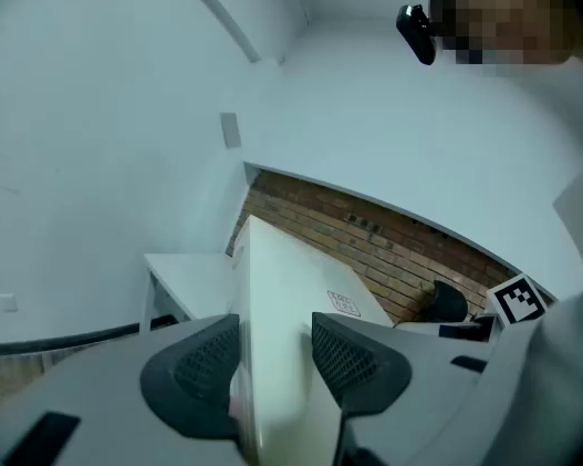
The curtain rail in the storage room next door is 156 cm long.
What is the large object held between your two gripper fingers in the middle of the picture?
A white box
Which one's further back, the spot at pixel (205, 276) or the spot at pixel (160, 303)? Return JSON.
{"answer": "spot at pixel (160, 303)"}
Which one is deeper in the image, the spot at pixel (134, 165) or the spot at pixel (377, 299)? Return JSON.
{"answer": "spot at pixel (377, 299)"}
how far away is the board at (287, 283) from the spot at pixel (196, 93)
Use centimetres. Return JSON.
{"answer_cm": 114.7}
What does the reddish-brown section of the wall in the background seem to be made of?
It seems to be made of bricks.
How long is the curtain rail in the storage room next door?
The curtain rail in the storage room next door is 156 cm long.
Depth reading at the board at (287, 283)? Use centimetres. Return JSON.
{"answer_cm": 12.9}
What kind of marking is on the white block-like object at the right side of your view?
It has a black-and-white square marker pattern, like a fiducial tag.
